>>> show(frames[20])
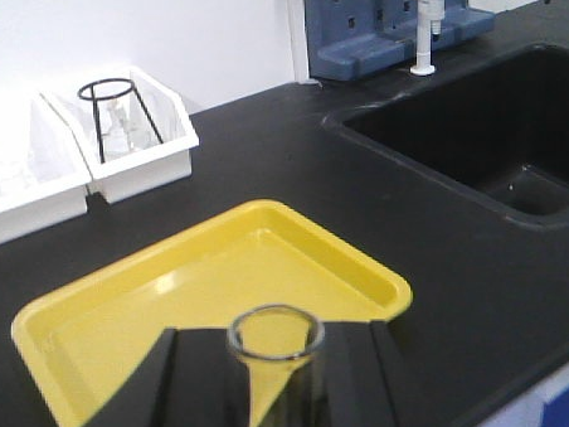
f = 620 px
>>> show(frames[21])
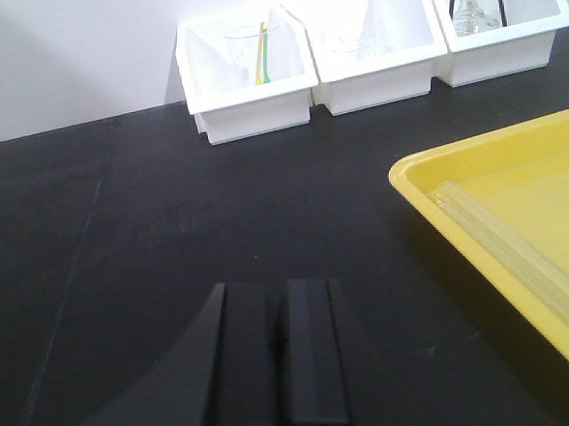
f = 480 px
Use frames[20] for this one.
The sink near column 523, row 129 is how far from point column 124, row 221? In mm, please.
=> About 852 millimetres apart.
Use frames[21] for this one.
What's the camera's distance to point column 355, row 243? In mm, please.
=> 381 millimetres from the camera.
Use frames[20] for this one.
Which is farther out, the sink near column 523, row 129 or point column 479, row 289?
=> It's the sink near column 523, row 129.
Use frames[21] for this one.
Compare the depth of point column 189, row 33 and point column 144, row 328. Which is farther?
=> Farther: point column 189, row 33
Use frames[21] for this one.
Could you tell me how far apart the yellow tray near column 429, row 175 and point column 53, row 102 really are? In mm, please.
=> Somewhere around 577 millimetres.
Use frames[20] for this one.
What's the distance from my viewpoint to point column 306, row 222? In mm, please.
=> 707 millimetres.
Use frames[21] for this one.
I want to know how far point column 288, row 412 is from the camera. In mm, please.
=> Somewhere near 74 millimetres.
